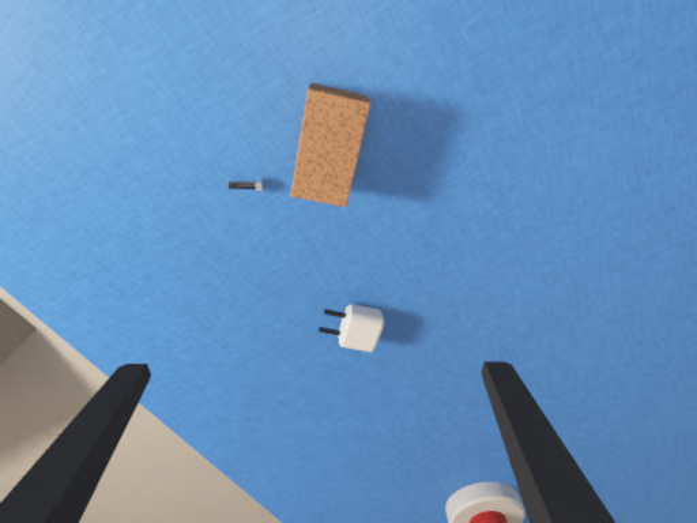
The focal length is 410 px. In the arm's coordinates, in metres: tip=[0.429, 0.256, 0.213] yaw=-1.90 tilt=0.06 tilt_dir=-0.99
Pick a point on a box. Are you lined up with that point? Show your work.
Box: pixel (330, 145)
Going straight down, the gripper lands at: (325, 174)
Offset right in the image: about 0.003 m
Offset up in the image: about 0.018 m
Image right, in the arm's axes = (cos(yaw), sin(yaw)) = (cos(-1.90), sin(-1.90)) = (-0.323, -0.946)
Image up, in the arm's axes = (-sin(yaw), cos(yaw)) = (0.946, -0.323)
Move = offset right * image right + offset up * image up = 0.003 * (-0.323, -0.946) + 0.018 * (0.946, -0.323) = (0.016, -0.009) m
New position = tip + move = (0.429, 0.256) + (0.016, -0.009) = (0.445, 0.247) m
Length of the move = sqrt(0.016^2 + (-0.009)^2) = 0.018 m
Lined up (within 0.02 m)? 0.018 < 0.02, so yes
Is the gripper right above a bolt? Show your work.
Bolt: pixel (248, 184)
Going straight down, the gripper lands at: (325, 174)
Offset right in the image: about -0.055 m
Offset up in the image: about -0.015 m
Image right, in the arm's axes = (cos(yaw), sin(yaw)) = (cos(-1.90), sin(-1.90)) = (-0.323, -0.946)
Image up, in the arm's axes = (-sin(yaw), cos(yaw)) = (0.946, -0.323)
Move = offset right * image right + offset up * image up = -0.055 * (-0.323, -0.946) + (-0.015) * (0.946, -0.323) = (0.004, 0.057) m
New position = tip + move = (0.429, 0.256) + (0.004, 0.057) = (0.433, 0.313) m
Length of the move = sqrt(0.004^2 + 0.057^2) = 0.057 m
Lined up (within 0.02 m)? 0.057 >= 0.02, so no
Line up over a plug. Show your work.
Plug: pixel (357, 327)
Going straight down, the gripper lands at: (325, 174)
Offset right in the image: about 0.021 m
Offset up in the image: about -0.131 m
Image right, in the arm's axes = (cos(yaw), sin(yaw)) = (cos(-1.90), sin(-1.90)) = (-0.323, -0.946)
Image up, in the arm's axes = (-sin(yaw), cos(yaw)) = (0.946, -0.323)
Move = offset right * image right + offset up * image up = 0.021 * (-0.323, -0.946) + (-0.131) * (0.946, -0.323) = (-0.131, 0.022) m
New position = tip + move = (0.429, 0.256) + (-0.131, 0.022) = (0.298, 0.278) m
Length of the move = sqrt((-0.131)^2 + 0.022^2) = 0.133 m
Lined up before moving (within 0.02 m)? 0.133 >= 0.02, so no
